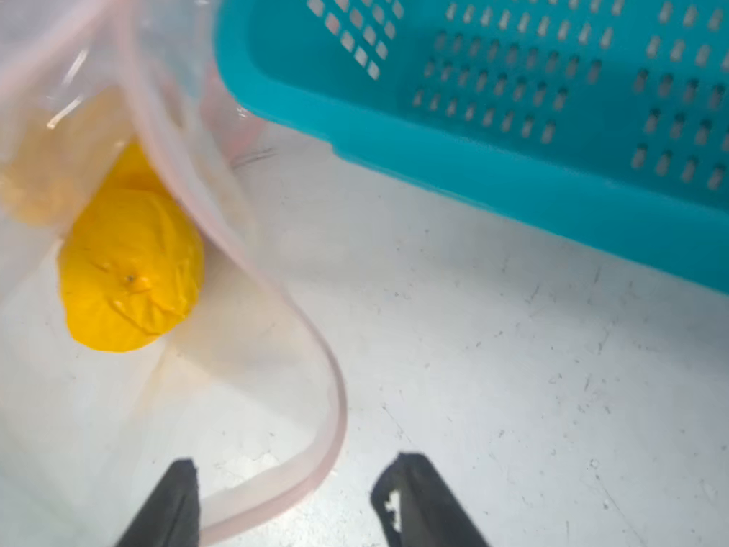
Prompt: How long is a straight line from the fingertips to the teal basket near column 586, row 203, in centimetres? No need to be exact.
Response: 9 centimetres

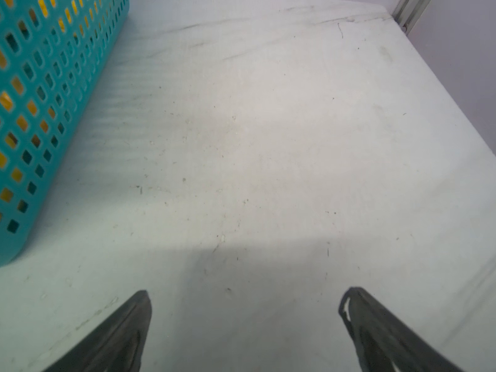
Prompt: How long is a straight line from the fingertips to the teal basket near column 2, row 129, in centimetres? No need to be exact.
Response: 14 centimetres

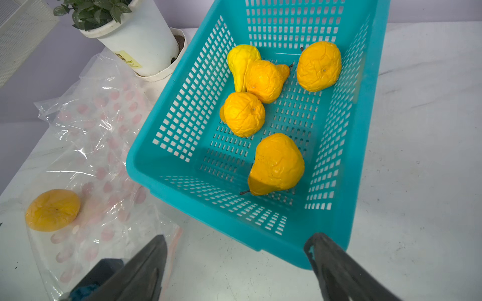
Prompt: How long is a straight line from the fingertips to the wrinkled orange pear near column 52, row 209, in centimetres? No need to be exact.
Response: 41 centimetres

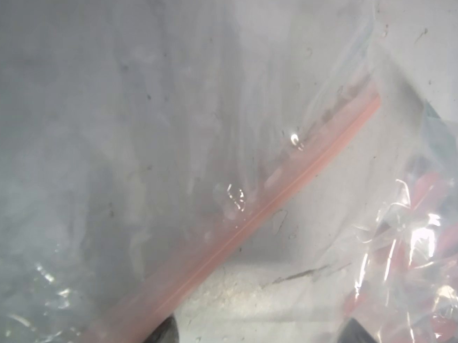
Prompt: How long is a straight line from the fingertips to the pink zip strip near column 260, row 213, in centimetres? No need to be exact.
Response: 4 centimetres

